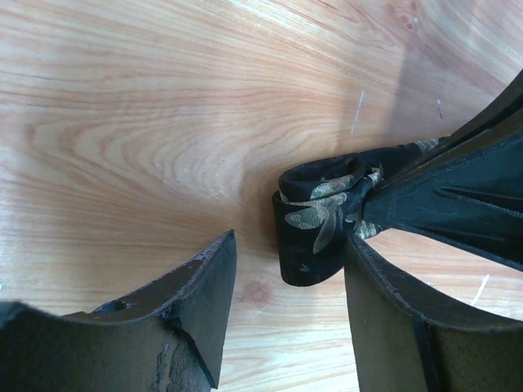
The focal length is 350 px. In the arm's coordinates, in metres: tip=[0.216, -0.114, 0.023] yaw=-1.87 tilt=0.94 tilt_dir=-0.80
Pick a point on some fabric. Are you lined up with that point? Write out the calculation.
Fabric: at (326, 185)
Spot straight below the gripper: (289, 240)
Gap right in the picture: about 0.012 m
Gap up in the picture: about 0.023 m
Picture right, in the arm's axes = (cos(yaw), sin(yaw)) = (cos(-1.87), sin(-1.87)) = (-0.295, -0.956)
Picture up, in the arm's axes = (-sin(yaw), cos(yaw)) = (0.956, -0.295)
Move = gap right * picture right + gap up * picture up = 0.012 * (-0.295, -0.956) + 0.023 * (0.956, -0.295) = (0.018, -0.018) m
New position = tip + move = (0.216, -0.114) + (0.018, -0.018) = (0.234, -0.132) m
Length of the move = sqrt(0.018^2 + (-0.018)^2) = 0.025 m
Lined up (within 0.02 m)? 0.025 >= 0.02, so no
